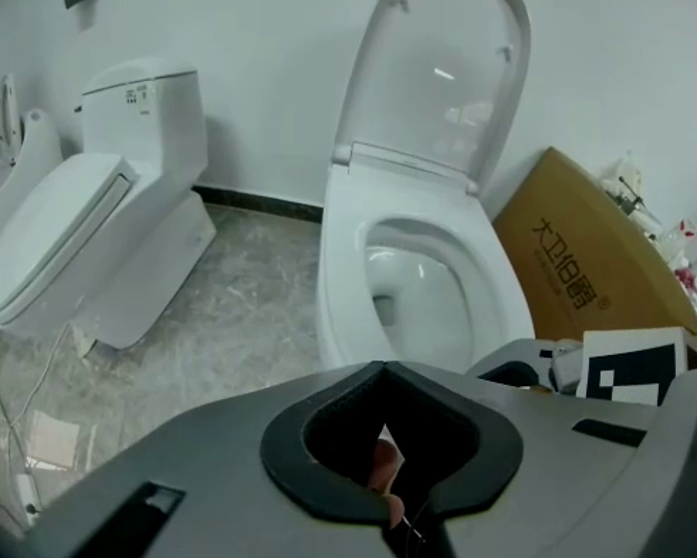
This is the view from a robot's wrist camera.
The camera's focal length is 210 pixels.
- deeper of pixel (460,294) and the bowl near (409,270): The bowl near (409,270)
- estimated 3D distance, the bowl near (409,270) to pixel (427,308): 10.7 cm
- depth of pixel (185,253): 65.9 cm
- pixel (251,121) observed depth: 60.2 cm
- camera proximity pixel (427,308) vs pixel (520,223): Pixel (427,308)
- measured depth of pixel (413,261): 51.5 cm
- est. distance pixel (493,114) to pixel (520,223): 45.9 cm
